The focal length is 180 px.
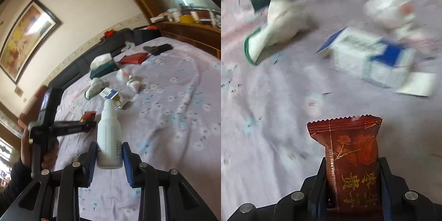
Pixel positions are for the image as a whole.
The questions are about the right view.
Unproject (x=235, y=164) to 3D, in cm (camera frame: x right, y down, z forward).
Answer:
(-10.1, 5.4, 15.5)

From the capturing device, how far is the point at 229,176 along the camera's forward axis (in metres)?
0.149

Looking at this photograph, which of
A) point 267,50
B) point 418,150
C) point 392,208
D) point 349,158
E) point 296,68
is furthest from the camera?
point 267,50

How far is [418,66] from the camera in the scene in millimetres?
189

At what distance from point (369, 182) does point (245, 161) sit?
127 millimetres

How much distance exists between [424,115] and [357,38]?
4.17 inches

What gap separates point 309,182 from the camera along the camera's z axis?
0.297 ft

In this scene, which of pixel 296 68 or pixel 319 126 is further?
pixel 296 68

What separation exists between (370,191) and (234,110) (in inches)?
6.82

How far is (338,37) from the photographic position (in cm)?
17.3

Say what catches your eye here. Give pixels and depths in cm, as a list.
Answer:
- red snack wrapper (352, 164): 9.4 cm
- blue-and-white carton (376, 62): 15.3 cm
- plastic bag (393, 6): 17.6 cm

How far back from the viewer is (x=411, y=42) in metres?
0.192

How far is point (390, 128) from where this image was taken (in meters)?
0.158

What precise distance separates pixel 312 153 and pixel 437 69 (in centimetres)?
17.9

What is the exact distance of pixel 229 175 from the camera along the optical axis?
0.150 m

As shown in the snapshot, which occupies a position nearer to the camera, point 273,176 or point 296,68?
point 273,176

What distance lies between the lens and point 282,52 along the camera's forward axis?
0.219 meters

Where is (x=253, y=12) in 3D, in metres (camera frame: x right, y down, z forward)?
(-0.155, -0.185, 0.272)
